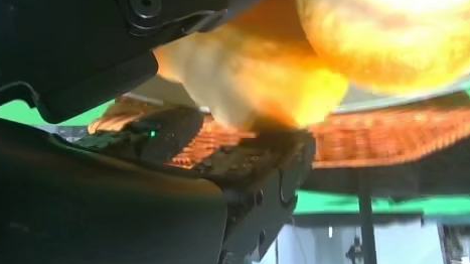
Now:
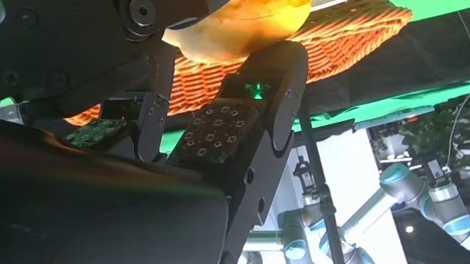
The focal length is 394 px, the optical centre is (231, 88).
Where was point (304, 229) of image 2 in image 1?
out of view
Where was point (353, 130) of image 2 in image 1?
[422, 223]
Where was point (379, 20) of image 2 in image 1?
[454, 115]
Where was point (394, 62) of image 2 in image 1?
out of view
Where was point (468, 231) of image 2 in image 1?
out of view
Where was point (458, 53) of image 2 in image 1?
out of view
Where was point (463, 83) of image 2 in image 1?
out of view
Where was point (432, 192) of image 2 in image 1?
out of view
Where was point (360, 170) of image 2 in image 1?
out of view
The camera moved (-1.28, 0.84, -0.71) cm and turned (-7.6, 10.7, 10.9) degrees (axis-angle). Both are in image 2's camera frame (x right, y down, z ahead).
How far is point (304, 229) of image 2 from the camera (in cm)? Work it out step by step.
Match in image 1: out of view, so can't triangulate
Depth by eye ≈ 136.0 cm
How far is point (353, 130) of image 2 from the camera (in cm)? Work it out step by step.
Match in image 1: (422, 223)
Lens distortion: small
With the camera's turn undone = (422, 223) rotated by (7.6, -10.7, -10.9) degrees = (349, 132)
Disparity in x = 349 - 353 = -4 px, too small to triangulate
Depth by eye ≈ 172.4 cm
